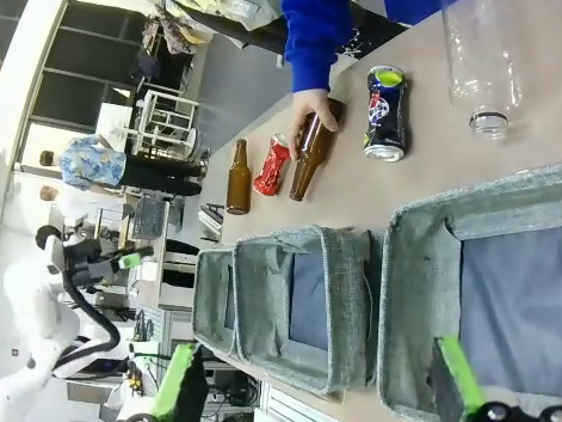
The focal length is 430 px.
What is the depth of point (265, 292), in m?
0.788
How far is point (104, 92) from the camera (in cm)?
586.3
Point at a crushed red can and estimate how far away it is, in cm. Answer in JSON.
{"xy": [267, 181], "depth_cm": 88.1}
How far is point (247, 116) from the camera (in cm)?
376.4
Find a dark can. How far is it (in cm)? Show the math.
Location: (387, 83)
Endpoints: (369, 114), (403, 114)
Size in pixels = 403 - 369 = 34 px
Physical size ≈ 4.8 cm
Distance from the camera = focal length * physical size / size in pixels = 430 * 4.8 / 34 = 60.7 cm
